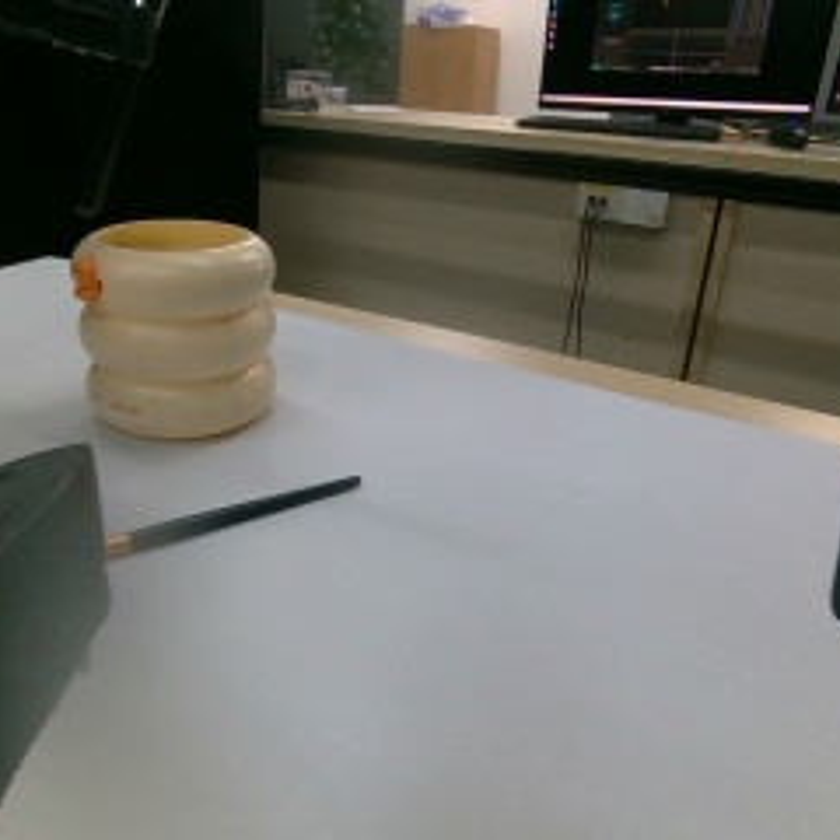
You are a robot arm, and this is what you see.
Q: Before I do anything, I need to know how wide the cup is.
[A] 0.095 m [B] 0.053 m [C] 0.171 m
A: [A]
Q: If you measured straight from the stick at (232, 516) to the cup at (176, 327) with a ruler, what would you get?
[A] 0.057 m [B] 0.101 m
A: [B]
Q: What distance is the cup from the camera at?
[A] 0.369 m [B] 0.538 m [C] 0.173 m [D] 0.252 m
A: [A]
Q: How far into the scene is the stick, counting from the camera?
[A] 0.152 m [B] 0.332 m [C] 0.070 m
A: [B]
